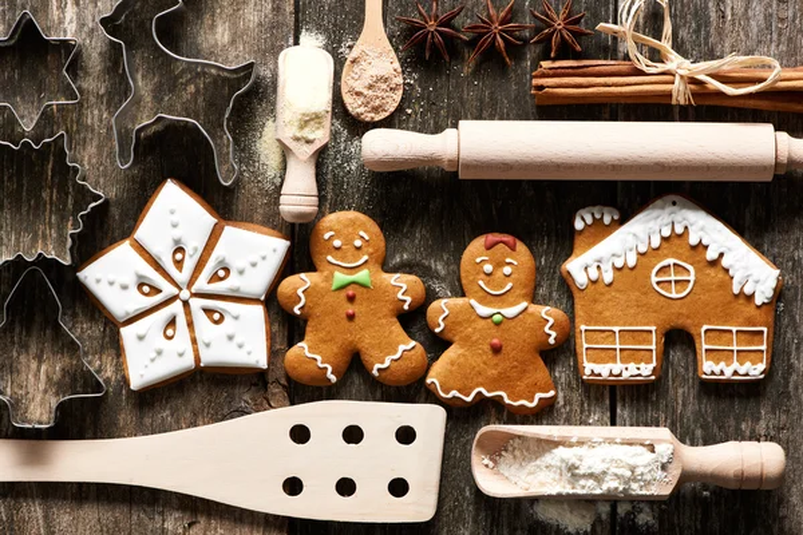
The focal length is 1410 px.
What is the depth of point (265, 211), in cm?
71.9
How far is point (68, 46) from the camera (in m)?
0.724
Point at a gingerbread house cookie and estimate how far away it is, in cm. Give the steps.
Position in the image: (669, 294)
Endpoints: (562, 268), (774, 318)
Apparent size = sqrt((774 - 562)^2 + (318 - 268)^2) = 218 px
True size ≈ 10.9 cm
Depth = focal length * true size / apparent size = 1410 * 10.9 / 218 = 70.5 cm
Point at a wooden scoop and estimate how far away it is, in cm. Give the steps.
Position in the image: (677, 471)
Endpoints: (471, 455), (784, 466)
Apparent size = sqrt((784 - 471)^2 + (466 - 455)^2) = 313 px
True size ≈ 15.2 cm
Depth = focal length * true size / apparent size = 1410 * 15.2 / 313 = 68.5 cm
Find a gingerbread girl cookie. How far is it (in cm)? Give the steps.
Position in the image: (495, 331)
Endpoints: (495, 400), (497, 234)
Apparent size = sqrt((497 - 495)^2 + (400 - 234)^2) = 166 px
True size ≈ 8.3 cm
Depth = focal length * true size / apparent size = 1410 * 8.3 / 166 = 70.5 cm
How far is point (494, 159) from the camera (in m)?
0.685
